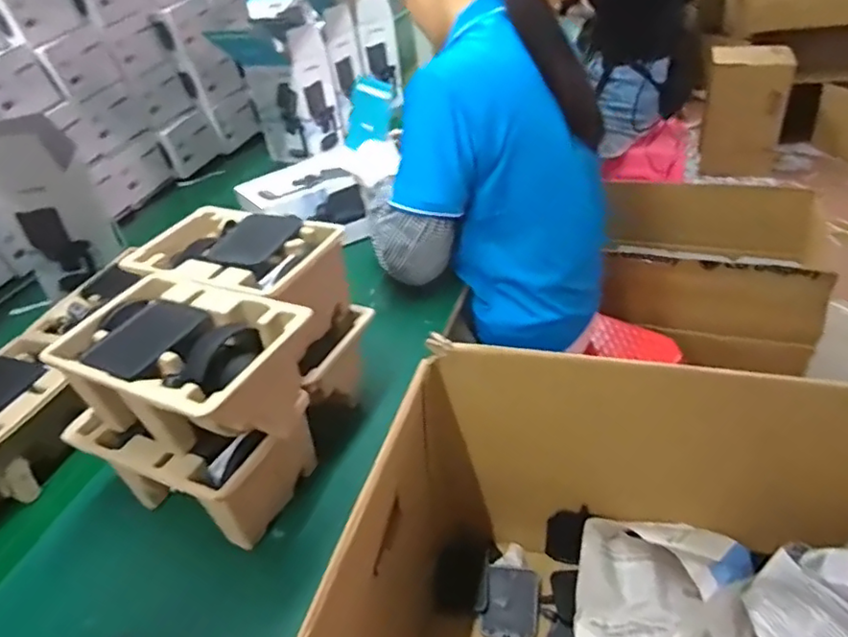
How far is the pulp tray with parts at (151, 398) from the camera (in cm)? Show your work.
Opposite edges: (41, 353), (294, 407)
Real size ≈ 25.2 cm
Size in the image = sqrt((294 - 41)^2 + (407 - 353)^2) = 259 px
Focal length ≈ 600 px
Distance = focal length * real size / size in the image = 600 * 25.2 / 259 = 58.4 cm
